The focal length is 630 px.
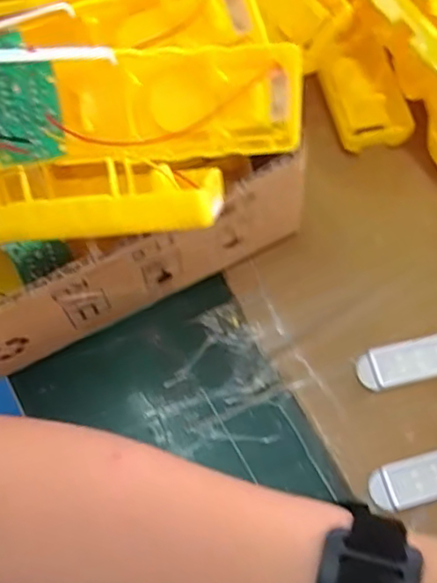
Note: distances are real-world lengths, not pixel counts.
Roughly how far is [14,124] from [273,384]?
16.4 cm

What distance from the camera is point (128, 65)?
25.3cm

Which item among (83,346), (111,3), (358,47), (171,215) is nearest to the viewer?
(171,215)

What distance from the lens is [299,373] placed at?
315mm

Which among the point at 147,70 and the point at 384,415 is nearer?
the point at 147,70

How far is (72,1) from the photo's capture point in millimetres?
271

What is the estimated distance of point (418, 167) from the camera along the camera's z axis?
370 mm

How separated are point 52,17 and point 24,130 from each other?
5.3 cm

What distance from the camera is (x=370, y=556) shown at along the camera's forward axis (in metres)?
0.212

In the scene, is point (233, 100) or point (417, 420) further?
point (417, 420)

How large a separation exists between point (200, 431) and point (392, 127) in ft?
0.678

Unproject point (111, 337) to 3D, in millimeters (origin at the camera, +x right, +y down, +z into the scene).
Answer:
(-55, 25, 326)

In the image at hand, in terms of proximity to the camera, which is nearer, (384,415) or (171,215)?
(171,215)

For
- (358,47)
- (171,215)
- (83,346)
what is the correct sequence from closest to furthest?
(171,215) < (83,346) < (358,47)

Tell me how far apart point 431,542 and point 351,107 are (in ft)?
0.832

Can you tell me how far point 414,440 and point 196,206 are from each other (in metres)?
0.155

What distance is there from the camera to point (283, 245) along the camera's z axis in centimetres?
34.7

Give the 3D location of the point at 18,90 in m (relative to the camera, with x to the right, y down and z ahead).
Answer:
(-0.072, -0.071, 0.244)

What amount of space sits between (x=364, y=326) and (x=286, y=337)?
4.1 cm

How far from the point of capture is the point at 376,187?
0.366 m

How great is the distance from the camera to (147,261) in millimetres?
284

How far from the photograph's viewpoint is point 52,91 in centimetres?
24.7

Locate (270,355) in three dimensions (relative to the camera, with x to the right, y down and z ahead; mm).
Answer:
(27, 34, 321)
